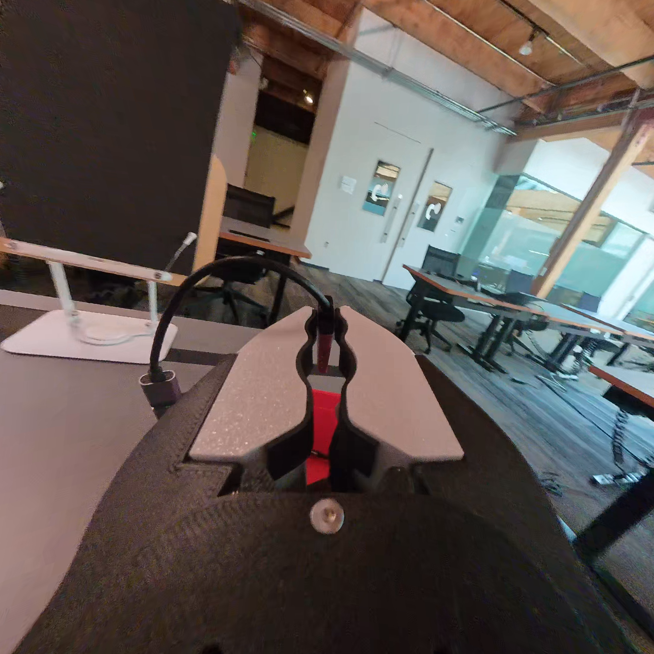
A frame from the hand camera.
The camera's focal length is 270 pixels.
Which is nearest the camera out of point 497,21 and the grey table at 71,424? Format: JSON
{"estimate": "grey table at 71,424"}

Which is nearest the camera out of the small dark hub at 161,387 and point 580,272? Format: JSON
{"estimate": "small dark hub at 161,387"}

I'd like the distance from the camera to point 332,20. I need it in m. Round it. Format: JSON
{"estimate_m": 3.93}

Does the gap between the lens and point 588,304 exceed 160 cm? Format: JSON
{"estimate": true}

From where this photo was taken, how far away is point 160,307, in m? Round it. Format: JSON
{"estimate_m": 2.08}

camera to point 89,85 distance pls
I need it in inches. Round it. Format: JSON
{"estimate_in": 16}

